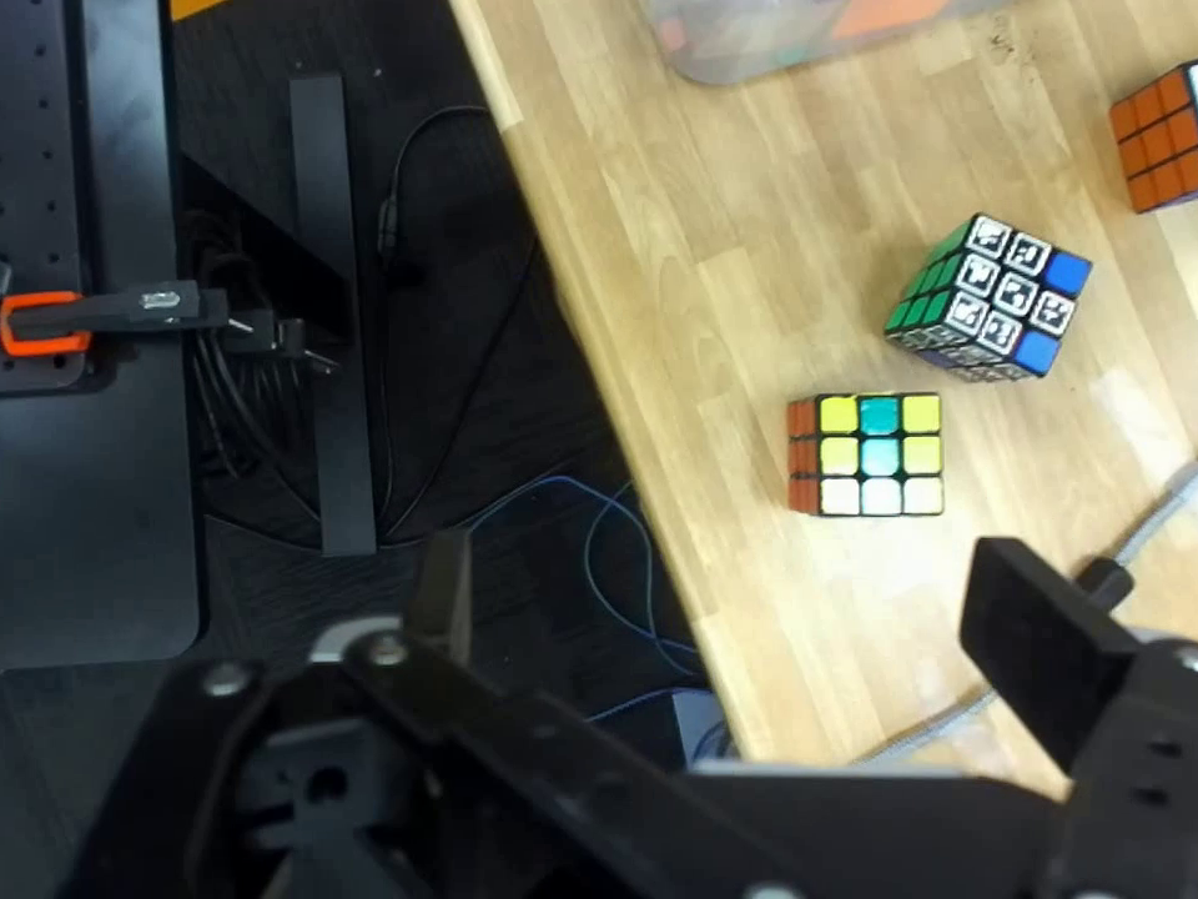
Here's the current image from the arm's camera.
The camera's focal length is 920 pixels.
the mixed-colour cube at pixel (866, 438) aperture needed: 2.7 inches
